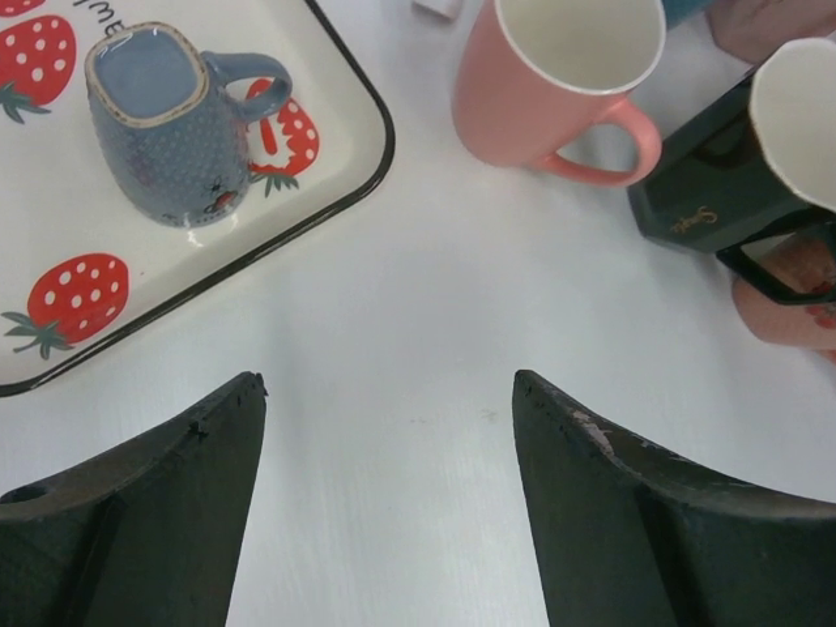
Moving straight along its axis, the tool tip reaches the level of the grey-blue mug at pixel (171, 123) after 11.8 centimeters.
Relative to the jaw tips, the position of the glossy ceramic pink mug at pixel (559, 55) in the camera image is higher.
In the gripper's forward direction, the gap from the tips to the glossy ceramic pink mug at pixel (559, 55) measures 21.7 centimeters.
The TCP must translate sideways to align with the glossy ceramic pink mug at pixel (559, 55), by 9.2 centimeters to the right.
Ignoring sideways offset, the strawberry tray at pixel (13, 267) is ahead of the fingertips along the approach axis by 11.7 centimeters.
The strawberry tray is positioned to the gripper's left.
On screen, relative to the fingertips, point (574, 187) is higher.
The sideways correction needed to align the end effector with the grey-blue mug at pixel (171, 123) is 8.5 centimeters to the left.
